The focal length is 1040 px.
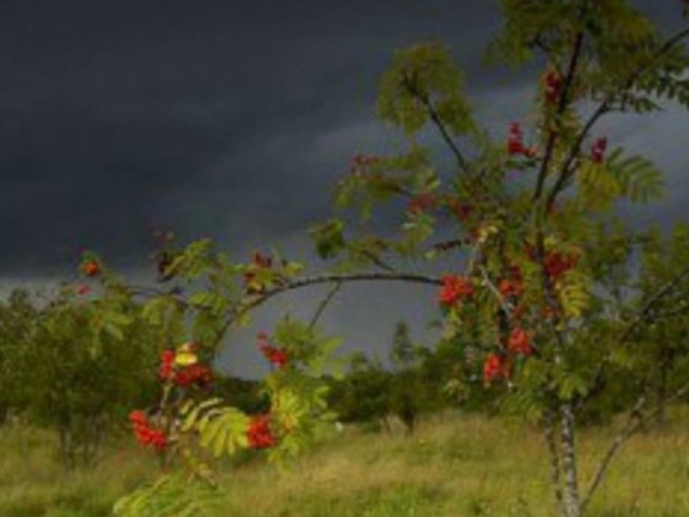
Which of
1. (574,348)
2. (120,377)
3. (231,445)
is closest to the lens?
(231,445)

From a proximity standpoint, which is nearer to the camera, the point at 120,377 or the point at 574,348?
the point at 574,348

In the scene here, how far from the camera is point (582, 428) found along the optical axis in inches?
1088

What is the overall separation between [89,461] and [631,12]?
69.8 feet

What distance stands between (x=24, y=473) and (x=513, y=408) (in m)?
20.1

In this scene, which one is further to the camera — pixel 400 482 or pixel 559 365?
pixel 400 482

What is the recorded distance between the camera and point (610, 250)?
521 cm

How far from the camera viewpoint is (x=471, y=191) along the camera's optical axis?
4977mm

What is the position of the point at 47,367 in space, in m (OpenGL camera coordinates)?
(-6.35, -2.34, -21.68)

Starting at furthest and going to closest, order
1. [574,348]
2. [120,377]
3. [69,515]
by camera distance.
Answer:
[120,377], [69,515], [574,348]

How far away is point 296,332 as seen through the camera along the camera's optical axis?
13.9 ft

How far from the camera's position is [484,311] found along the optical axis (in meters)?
4.99

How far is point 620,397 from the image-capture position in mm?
27093

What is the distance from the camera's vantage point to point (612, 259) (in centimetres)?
527

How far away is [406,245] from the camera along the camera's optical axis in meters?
4.87

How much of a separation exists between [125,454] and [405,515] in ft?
46.9

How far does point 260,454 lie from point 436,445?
4739mm

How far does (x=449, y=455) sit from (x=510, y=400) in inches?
630

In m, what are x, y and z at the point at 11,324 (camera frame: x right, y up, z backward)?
(-8.01, -1.59, -24.34)

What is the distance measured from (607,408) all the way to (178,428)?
2432 cm

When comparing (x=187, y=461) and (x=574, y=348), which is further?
(x=574, y=348)

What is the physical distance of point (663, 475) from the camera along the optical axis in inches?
600

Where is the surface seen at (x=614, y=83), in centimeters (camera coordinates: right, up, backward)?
(115, 75, -460)
